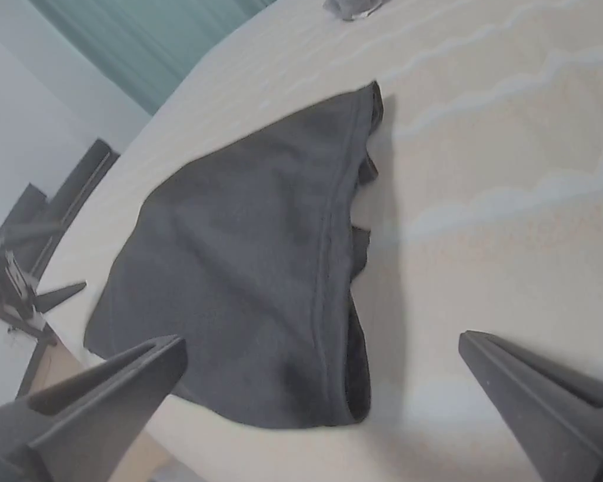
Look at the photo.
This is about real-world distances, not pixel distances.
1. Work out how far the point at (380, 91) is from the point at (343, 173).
The distance of the point at (380, 91) from the point at (343, 173) is about 10.8 centimeters.
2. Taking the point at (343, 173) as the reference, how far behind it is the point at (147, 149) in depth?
Relative to the point at (343, 173), the point at (147, 149) is further back by 57.2 centimeters.
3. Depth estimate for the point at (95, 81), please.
The z-distance from the camera to the point at (95, 81) is 206.4 centimeters.
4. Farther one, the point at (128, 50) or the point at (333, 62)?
Comparing the point at (333, 62) and the point at (128, 50), the more distant object is the point at (128, 50).
